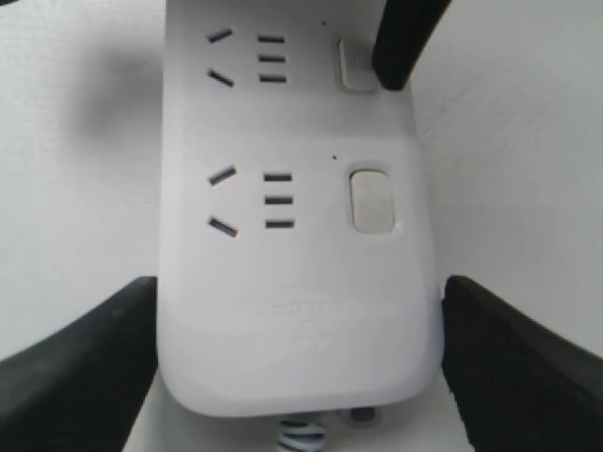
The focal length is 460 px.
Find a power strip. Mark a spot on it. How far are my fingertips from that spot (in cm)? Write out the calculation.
Where the fingertips would meet: at (306, 328), depth ≈ 12.0 cm
Power strip: at (300, 292), depth ≈ 11.4 cm
Forward = object depth - fingertip depth = 11.4 - 12.0 = -0.6 cm
Right of the fingertips ≈ -0.2 cm
Down from the fingertips ≈ -1.0 cm
Distance = sqrt(forward^2 + right^2 + down^2) = sqrt((-0.6)^2 + (-0.2)^2 + (-1.0)^2) = 1.2 cm
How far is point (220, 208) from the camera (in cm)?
11.8
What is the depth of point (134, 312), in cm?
10.2
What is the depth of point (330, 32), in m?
0.14
